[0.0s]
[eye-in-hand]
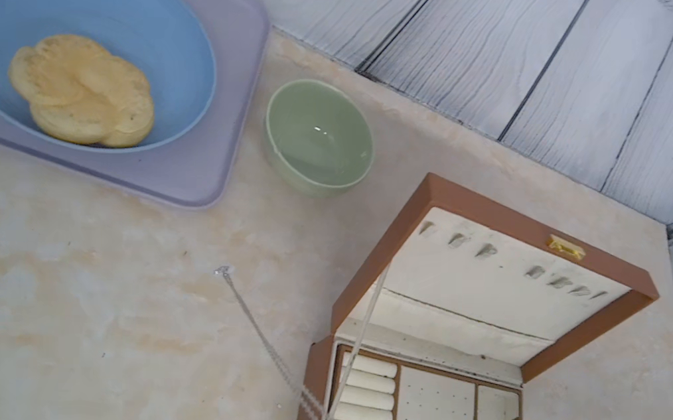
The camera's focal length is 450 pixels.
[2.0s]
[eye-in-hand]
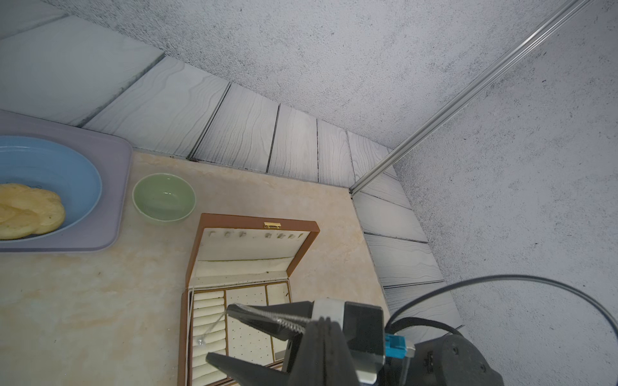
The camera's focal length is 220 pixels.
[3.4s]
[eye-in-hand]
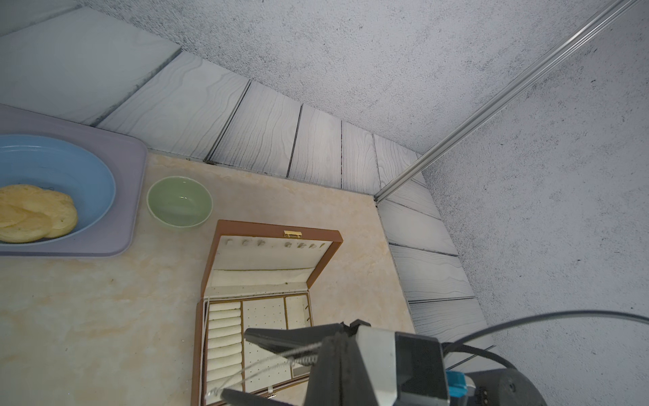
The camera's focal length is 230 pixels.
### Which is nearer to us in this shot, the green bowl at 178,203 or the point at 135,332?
The point at 135,332.

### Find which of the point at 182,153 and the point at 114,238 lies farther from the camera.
The point at 182,153.

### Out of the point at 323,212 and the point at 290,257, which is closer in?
The point at 290,257.

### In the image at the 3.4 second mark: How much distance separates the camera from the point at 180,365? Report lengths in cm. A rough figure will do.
40 cm.

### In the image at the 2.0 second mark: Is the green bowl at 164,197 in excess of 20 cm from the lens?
Yes.

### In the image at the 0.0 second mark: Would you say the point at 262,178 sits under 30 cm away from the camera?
No.

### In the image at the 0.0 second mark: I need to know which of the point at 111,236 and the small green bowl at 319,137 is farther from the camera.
The small green bowl at 319,137.

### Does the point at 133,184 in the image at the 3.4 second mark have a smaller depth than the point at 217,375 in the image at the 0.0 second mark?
No.

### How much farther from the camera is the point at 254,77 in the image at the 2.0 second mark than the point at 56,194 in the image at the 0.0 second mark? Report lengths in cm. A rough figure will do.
10 cm.

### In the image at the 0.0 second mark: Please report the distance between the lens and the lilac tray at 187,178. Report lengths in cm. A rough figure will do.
45 cm.

